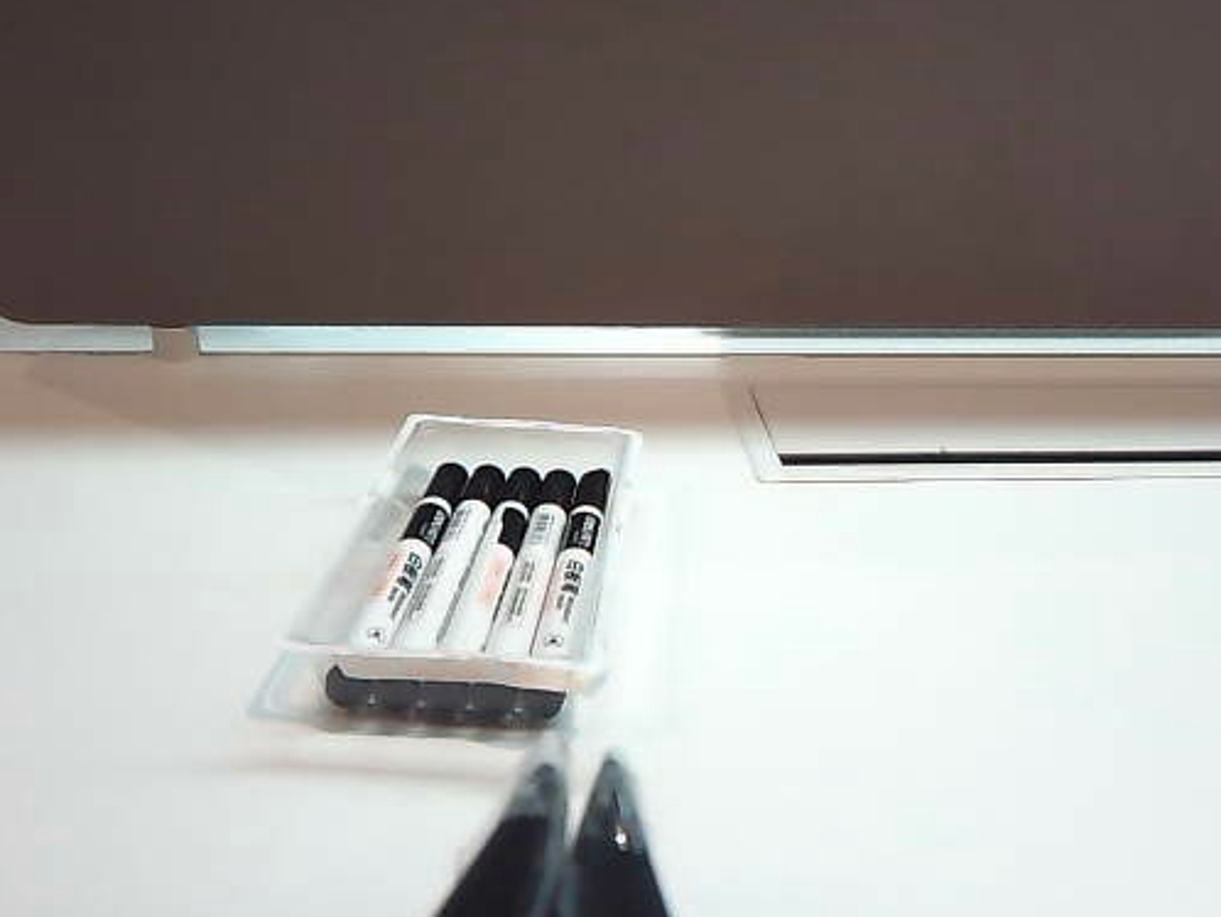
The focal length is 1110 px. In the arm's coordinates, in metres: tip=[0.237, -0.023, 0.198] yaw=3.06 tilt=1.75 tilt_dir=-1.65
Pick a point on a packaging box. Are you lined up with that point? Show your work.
Packaging box: pixel (616, 462)
Where the gripper would land if lowered straight down: below the image
Offset right in the image ≈ -0.020 m
Offset up in the image ≈ 0.376 m
Image right, in the arm's axes = (cos(yaw), sin(yaw)) = (cos(3.06), sin(3.06)) = (-0.997, 0.082)
Image up, in the arm's axes = (-sin(yaw), cos(yaw)) = (-0.082, -0.997)
Move = offset right · image right + offset up · image up = -0.020 · (-0.997, 0.082) + 0.376 · (-0.082, -0.997) = (-0.011, -0.377) m
Goal = tip + move = (0.237, -0.023) + (-0.011, -0.377) = (0.226, -0.400) m
Length of the move = √((-0.011)² + (-0.377)²) = 0.377 m
Lined up (within 0.02 m)? 0.377 ≥ 0.02, so no
